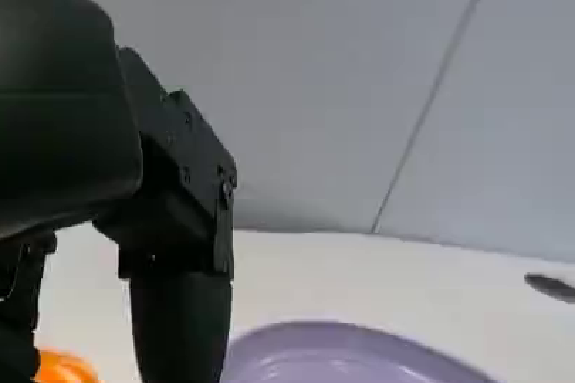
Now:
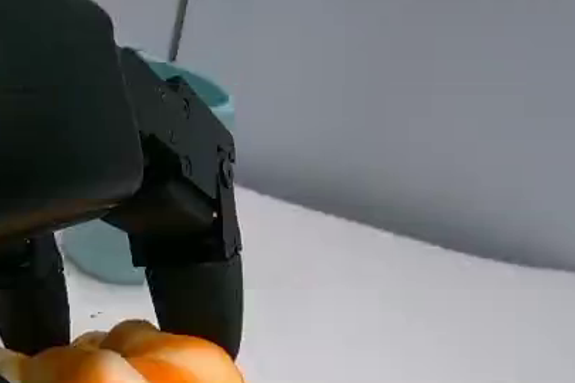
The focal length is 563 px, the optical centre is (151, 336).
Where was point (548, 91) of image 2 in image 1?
[281, 96]
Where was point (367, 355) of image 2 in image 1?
hidden
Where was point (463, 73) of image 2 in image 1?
[222, 87]
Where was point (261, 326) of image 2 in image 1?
[107, 291]
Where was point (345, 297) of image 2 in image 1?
hidden
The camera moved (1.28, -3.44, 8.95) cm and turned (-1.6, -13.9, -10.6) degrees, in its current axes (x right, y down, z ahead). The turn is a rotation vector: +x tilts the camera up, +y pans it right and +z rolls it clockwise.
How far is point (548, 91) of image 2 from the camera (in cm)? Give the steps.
Match in image 1: (281, 96)
Lens distortion: too large to triangulate
Depth by eye ≈ 37.2 cm
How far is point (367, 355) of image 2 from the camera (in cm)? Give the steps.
Match in image 1: hidden, so can't triangulate
Depth by eye ≈ 29.8 cm
